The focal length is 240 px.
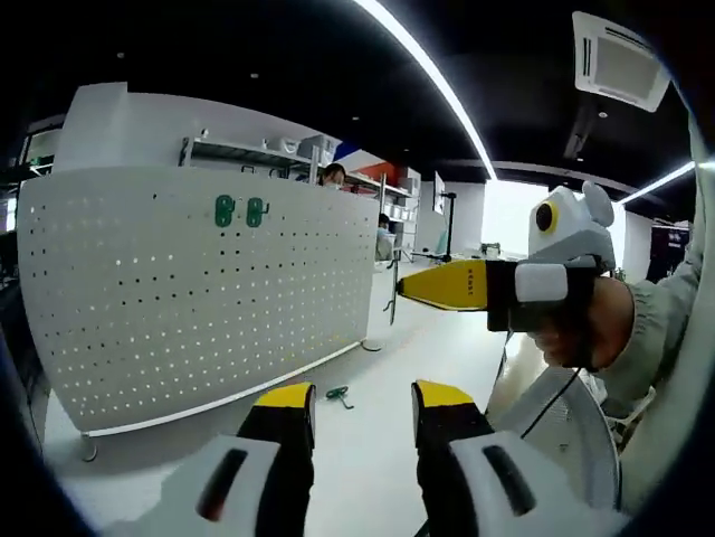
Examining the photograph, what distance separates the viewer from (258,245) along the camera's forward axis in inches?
13.11

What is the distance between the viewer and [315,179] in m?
2.642

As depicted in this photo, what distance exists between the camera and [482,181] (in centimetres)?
499.6

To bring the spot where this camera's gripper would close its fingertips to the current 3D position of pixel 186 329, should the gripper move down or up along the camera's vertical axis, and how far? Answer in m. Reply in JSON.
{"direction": "down", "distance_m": 0.028}

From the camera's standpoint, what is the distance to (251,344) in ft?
1.152

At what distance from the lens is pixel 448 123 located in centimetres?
306.9

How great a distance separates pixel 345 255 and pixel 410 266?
5.102 ft

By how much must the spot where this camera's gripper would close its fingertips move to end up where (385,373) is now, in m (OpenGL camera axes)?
(0.057, -0.167, -0.359)

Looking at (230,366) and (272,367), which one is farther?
(272,367)

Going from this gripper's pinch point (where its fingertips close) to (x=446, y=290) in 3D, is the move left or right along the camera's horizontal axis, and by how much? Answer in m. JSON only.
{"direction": "right", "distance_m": 0.046}

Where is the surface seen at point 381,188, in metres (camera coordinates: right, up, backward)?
(0.326, 1.343, -3.591)

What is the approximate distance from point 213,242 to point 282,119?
3326mm

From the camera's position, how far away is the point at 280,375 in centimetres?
41.4

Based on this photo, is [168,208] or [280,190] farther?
[280,190]

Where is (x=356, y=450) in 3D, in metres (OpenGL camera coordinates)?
(-0.006, -0.253, -0.270)

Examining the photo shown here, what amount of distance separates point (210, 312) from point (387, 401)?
0.334 metres

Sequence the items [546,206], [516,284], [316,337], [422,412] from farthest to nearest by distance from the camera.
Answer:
1. [316,337]
2. [546,206]
3. [516,284]
4. [422,412]

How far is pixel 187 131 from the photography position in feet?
5.689

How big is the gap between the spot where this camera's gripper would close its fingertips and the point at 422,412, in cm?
5.4

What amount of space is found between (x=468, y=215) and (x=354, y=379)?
569.1 centimetres

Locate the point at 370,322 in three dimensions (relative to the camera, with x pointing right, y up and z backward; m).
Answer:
(0.030, -0.161, -0.758)

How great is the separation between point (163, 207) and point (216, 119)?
2876mm

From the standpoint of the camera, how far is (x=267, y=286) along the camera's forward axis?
36.1cm

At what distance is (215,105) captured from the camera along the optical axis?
1.880 meters

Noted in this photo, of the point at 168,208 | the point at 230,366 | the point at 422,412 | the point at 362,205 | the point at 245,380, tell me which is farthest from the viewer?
the point at 362,205

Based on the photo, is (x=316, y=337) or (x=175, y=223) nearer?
(x=175, y=223)

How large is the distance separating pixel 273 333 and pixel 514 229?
18.942 feet
